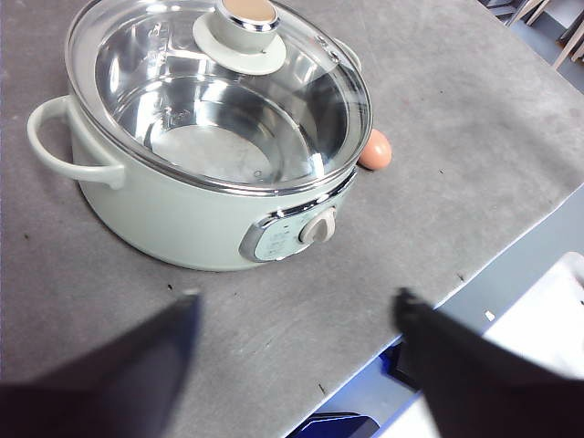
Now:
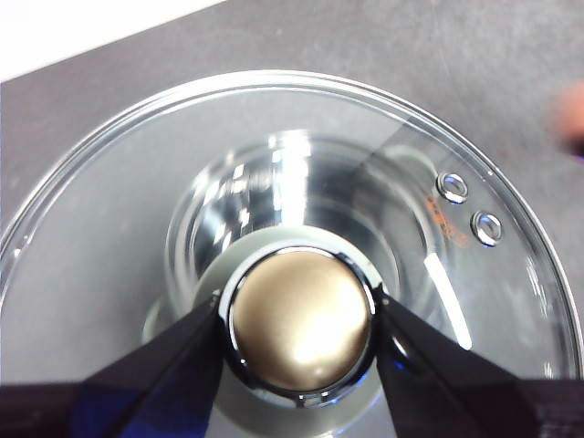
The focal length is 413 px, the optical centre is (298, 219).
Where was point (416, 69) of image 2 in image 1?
[339, 16]
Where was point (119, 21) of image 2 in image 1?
out of view
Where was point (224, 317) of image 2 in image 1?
moved
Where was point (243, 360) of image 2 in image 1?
moved
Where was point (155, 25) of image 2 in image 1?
out of view
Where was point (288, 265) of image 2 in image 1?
out of view
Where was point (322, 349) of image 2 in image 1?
out of view
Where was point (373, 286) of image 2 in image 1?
moved
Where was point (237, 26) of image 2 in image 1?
out of view
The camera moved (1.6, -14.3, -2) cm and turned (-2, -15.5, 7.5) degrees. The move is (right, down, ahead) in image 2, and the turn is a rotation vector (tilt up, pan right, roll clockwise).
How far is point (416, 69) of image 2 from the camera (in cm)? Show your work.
In image 1: (339, 16)
Lens distortion: small
Corrected for the turn = (339, 16) rotated by (2, 15.5, -7.5) degrees = (429, -26)
Parallax in y = -26 − 69 = -95 px
Pixels from centre = -26 − 219 = -245 px
Depth = (focal length × move down − pixels from centre × move ahead) / parallax = (413 × (-14.3) − (-245) × (-2)) / (-95) = (-5905.9 − 490) / (-95) = -6395.9 / (-95) = 67.3 cm
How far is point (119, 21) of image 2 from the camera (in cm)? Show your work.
In image 1: out of view, so can't triangulate
Estimated depth ≈ 64.2 cm
